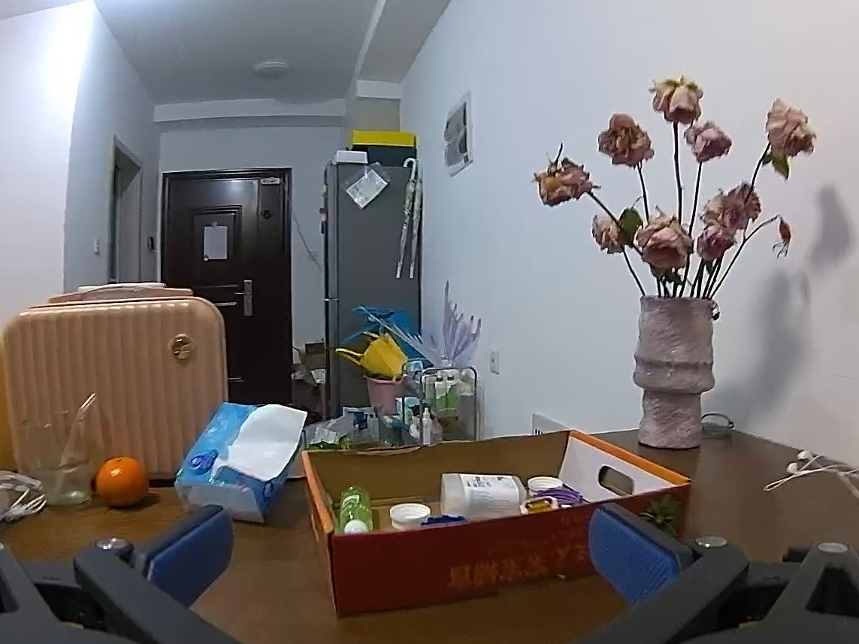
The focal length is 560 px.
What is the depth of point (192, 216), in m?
4.587
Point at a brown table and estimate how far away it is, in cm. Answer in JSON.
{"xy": [273, 591], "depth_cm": 42.6}
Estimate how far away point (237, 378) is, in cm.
486.1
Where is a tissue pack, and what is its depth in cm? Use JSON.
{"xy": [238, 461], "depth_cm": 57.2}
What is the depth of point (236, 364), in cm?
484.6
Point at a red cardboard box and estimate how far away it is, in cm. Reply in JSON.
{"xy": [476, 564], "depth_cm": 40.8}
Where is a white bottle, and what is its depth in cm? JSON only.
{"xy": [482, 494], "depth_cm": 54.0}
